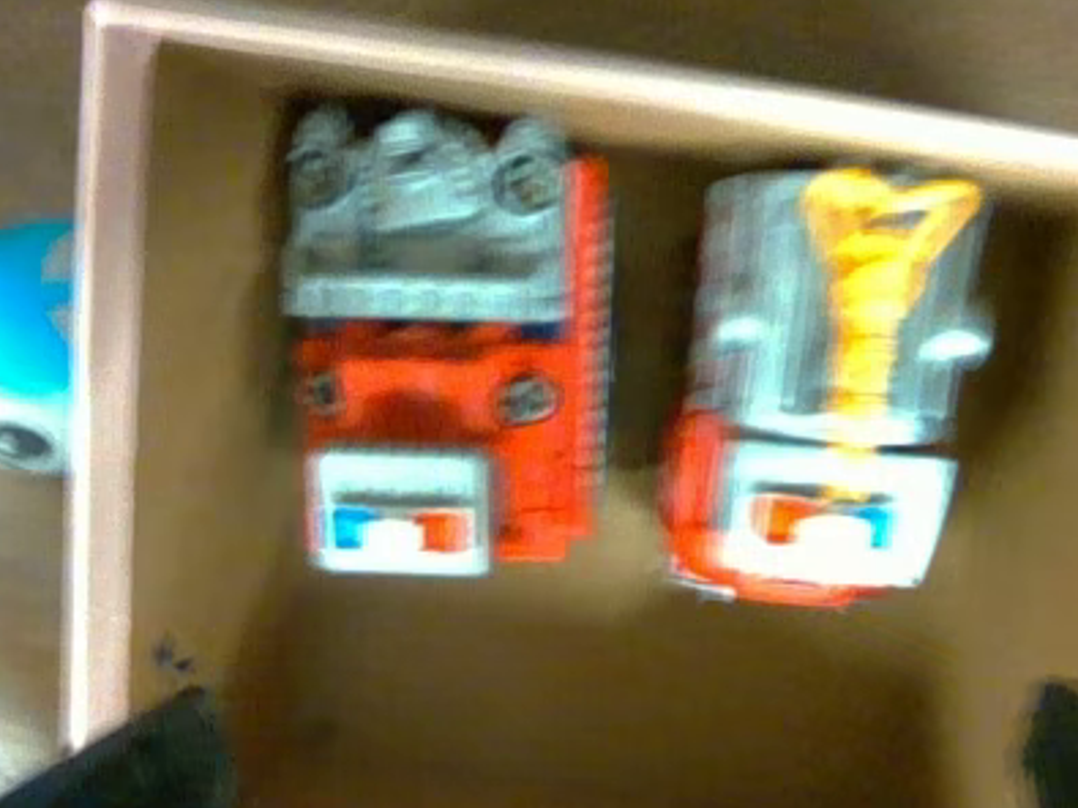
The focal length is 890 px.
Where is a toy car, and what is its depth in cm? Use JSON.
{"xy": [448, 241], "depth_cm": 17.4}
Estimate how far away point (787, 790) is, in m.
0.257
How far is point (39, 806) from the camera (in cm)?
6.8
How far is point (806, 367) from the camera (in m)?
0.165
